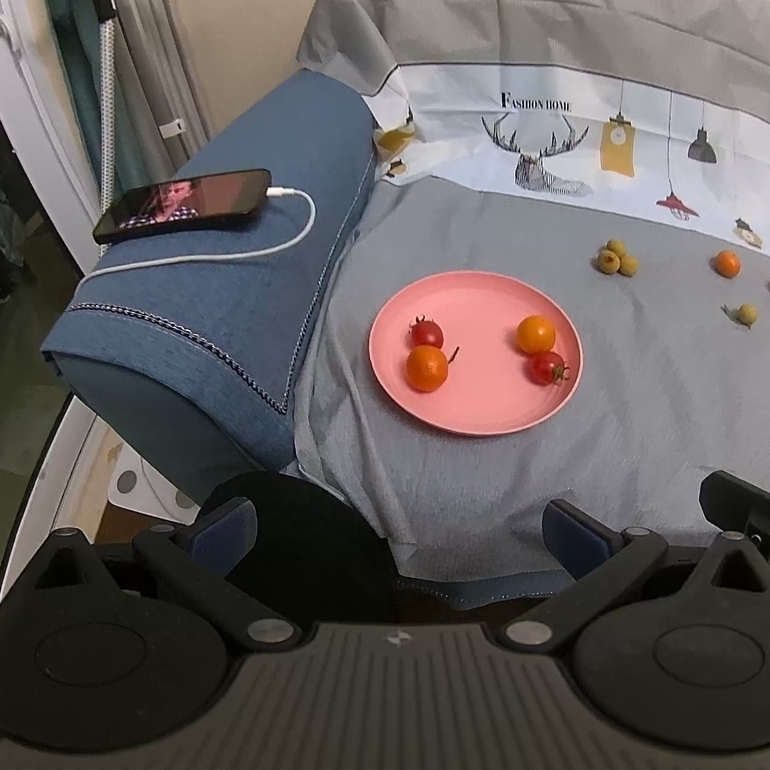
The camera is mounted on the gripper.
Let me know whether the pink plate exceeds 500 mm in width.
No
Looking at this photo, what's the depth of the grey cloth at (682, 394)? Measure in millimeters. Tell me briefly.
About 379 mm.
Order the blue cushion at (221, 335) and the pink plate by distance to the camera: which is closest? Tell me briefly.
I'd say the blue cushion.
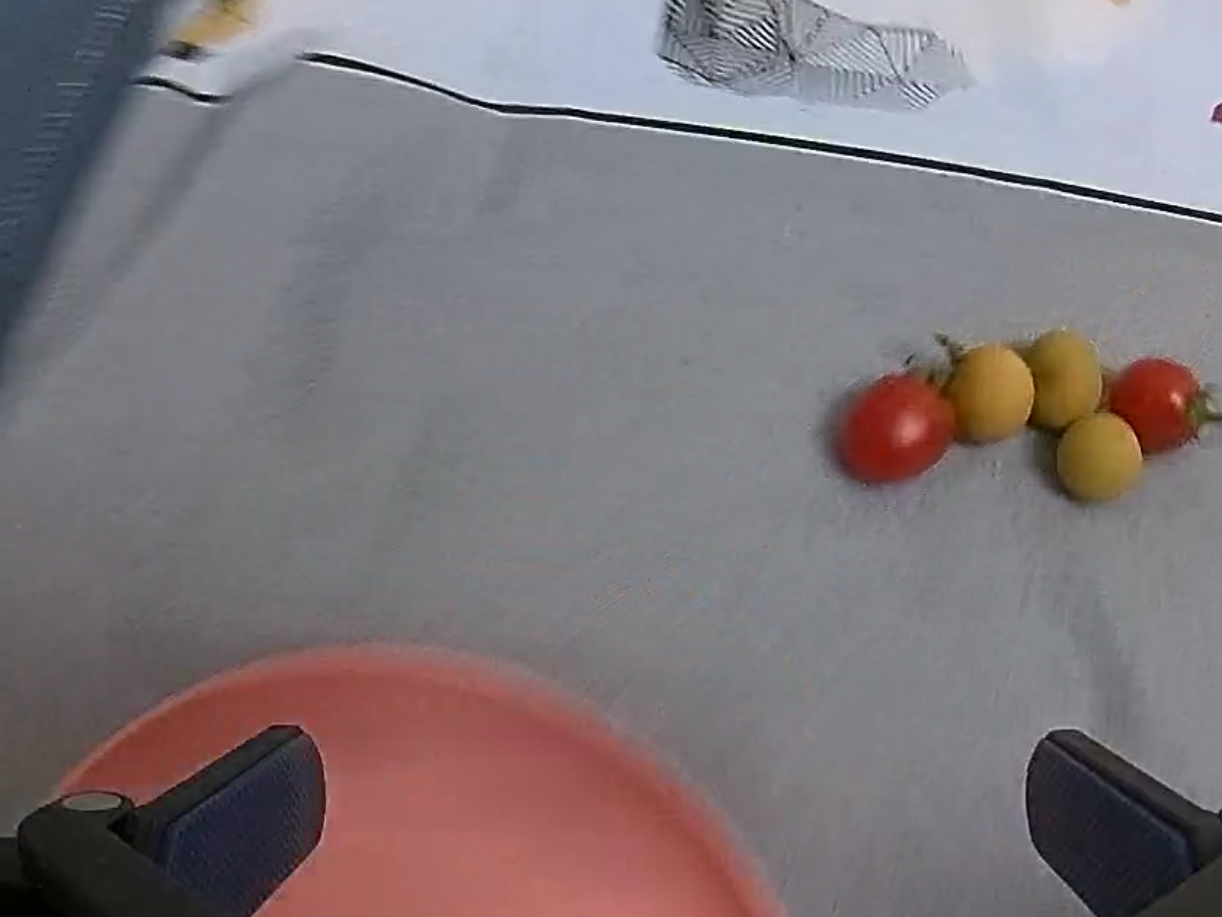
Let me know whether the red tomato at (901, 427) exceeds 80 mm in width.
No
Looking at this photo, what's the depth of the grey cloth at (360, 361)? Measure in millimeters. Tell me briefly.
About 319 mm.
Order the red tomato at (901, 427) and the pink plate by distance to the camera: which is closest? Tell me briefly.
I'd say the pink plate.
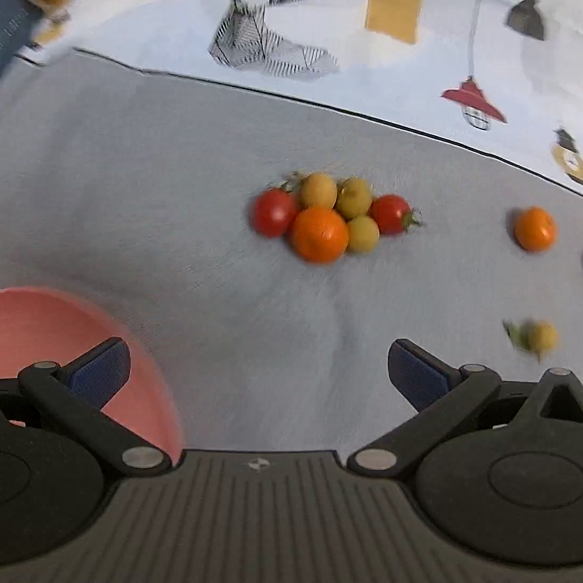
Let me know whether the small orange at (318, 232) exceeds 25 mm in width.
Yes
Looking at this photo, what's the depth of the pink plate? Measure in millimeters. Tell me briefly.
About 215 mm.
